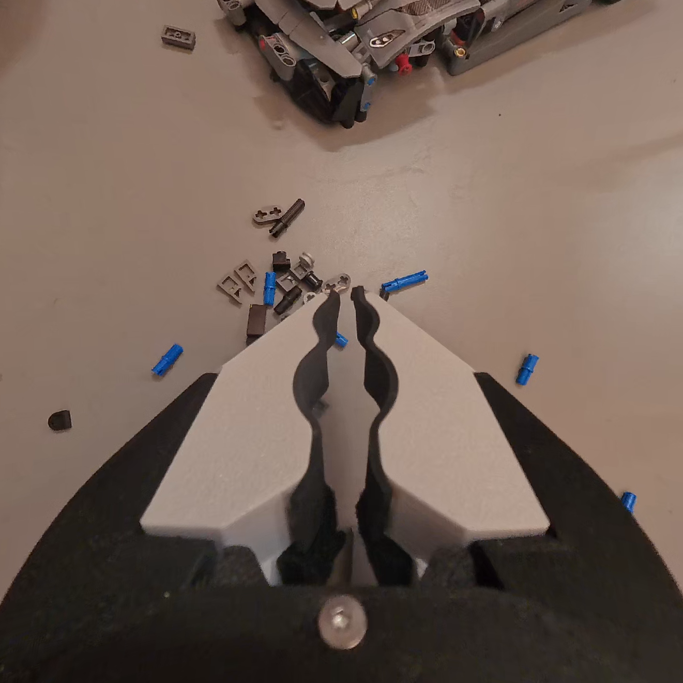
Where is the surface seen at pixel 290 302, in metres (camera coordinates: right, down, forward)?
(-0.024, -0.019, 0.200)

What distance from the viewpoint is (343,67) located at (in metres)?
0.19

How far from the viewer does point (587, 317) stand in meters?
0.21

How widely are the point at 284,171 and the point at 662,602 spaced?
215 mm

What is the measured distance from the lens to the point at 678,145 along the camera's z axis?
0.787 ft

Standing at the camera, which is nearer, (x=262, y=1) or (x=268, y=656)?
(x=268, y=656)

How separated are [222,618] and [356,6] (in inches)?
9.02

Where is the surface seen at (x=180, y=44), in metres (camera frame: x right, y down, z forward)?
(-0.086, -0.159, 0.220)

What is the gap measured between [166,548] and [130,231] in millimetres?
182

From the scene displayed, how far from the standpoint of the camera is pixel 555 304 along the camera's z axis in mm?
215

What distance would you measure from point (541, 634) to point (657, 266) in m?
0.24

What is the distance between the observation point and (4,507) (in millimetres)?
177

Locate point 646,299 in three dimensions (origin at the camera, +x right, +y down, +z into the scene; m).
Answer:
(0.163, -0.023, 0.220)

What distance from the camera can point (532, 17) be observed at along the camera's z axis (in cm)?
21.9

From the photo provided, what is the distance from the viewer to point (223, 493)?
69 millimetres

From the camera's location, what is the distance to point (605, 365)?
211 millimetres

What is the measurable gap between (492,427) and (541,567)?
0.03 m

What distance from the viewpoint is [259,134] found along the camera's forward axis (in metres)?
0.22

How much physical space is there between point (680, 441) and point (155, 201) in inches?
11.33
